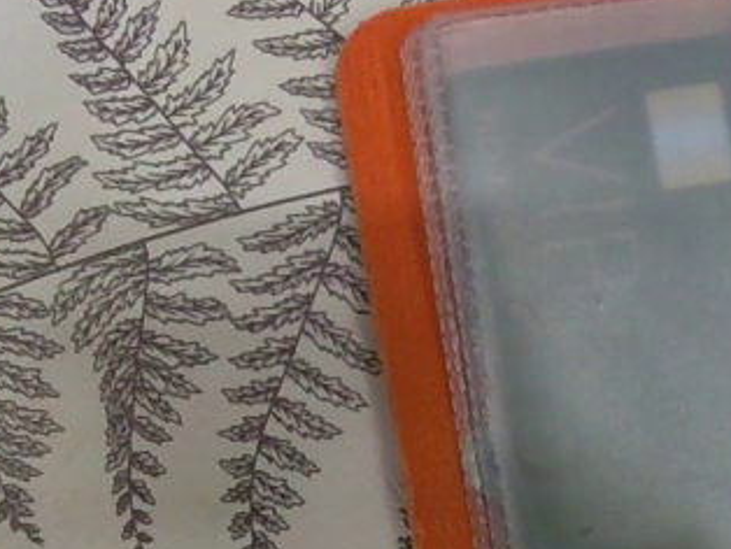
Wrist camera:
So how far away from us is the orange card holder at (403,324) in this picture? It's about 10.1 centimeters away.
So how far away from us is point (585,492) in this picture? It's about 9.8 centimeters away.
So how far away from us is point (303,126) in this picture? It's about 10.5 centimeters away.
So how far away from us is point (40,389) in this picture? It's about 9.6 centimeters away.
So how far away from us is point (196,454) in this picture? It's about 9.8 centimeters away.
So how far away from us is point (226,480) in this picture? It's about 9.8 centimeters away.
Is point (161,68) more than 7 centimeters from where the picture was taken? Yes
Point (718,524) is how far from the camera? I'd estimate 9.9 centimeters.
